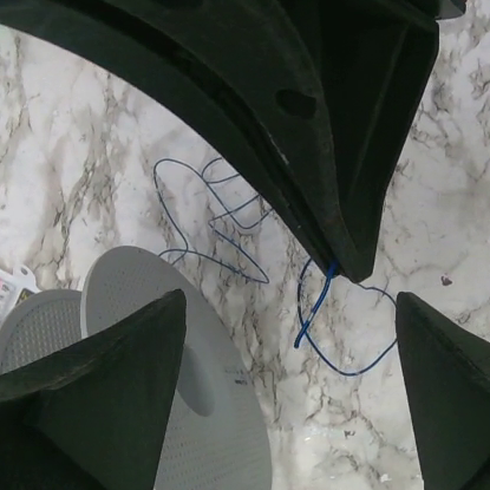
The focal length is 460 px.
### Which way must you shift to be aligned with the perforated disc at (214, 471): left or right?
Left.

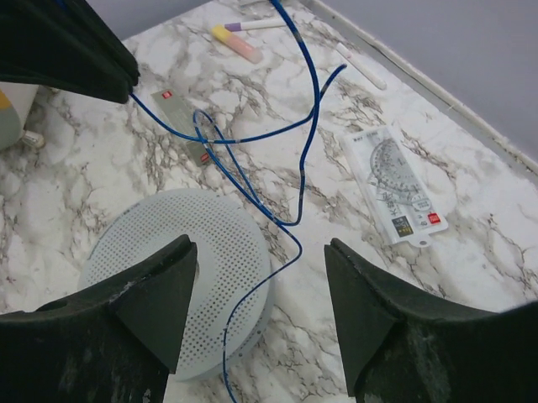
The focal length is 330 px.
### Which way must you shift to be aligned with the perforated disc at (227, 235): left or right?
Left.

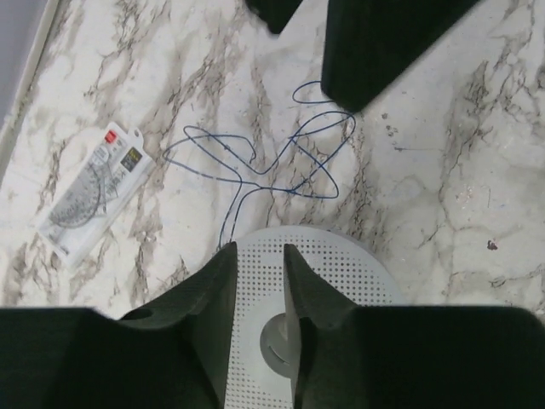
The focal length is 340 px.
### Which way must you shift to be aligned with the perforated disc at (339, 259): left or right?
Right.

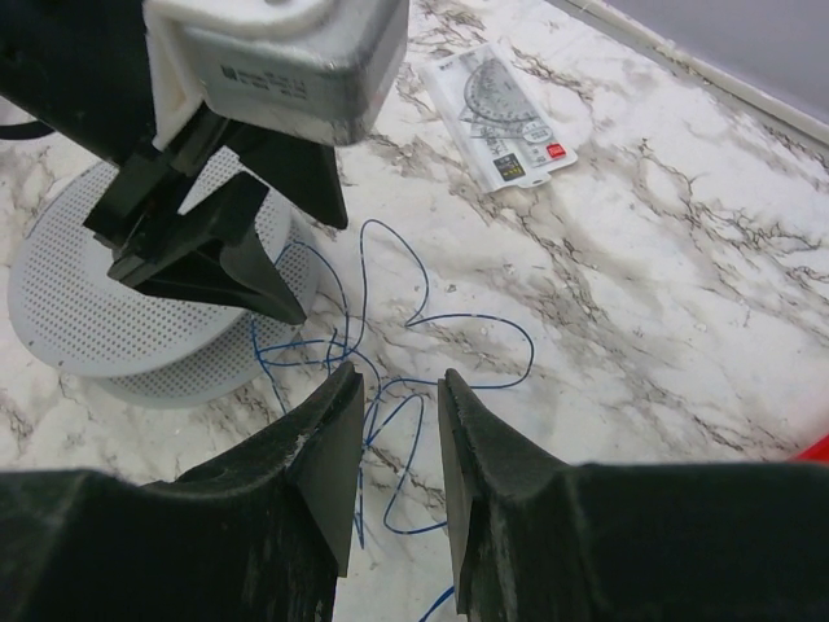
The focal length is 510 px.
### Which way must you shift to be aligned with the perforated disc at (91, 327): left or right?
Left.

